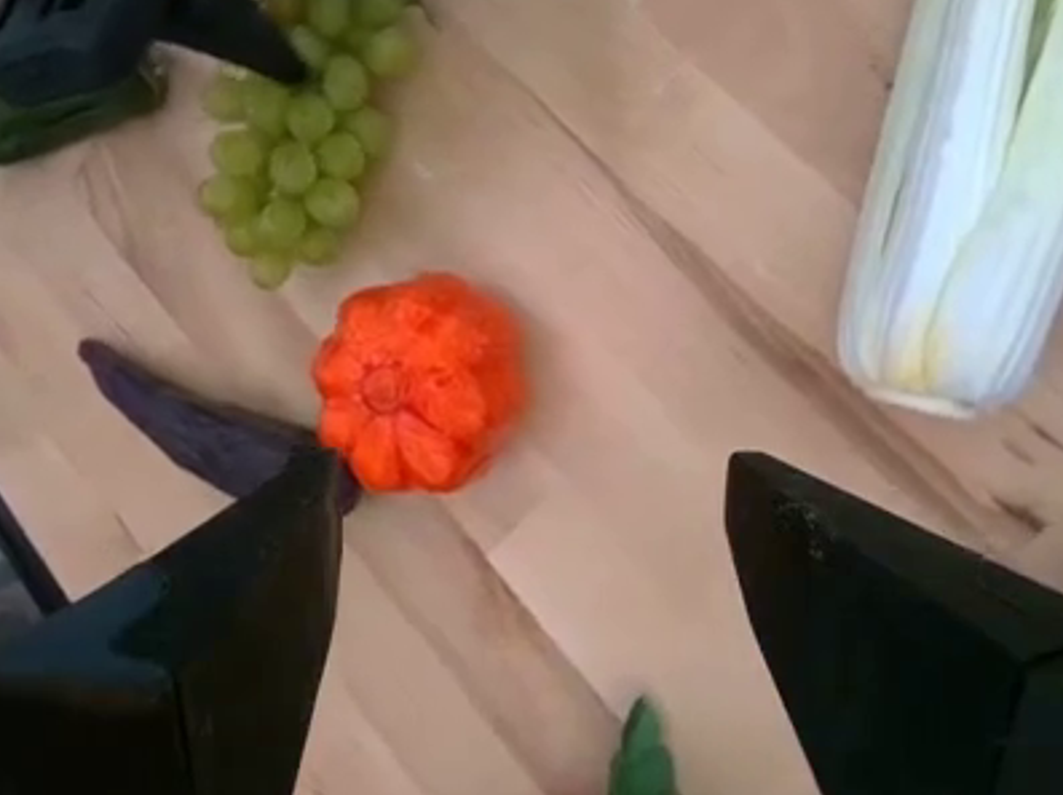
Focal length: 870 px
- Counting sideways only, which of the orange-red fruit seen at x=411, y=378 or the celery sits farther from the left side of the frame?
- The celery.
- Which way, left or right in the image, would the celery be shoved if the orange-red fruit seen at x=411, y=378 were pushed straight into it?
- Right.
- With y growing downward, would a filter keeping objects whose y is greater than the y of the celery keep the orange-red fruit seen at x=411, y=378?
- Yes.
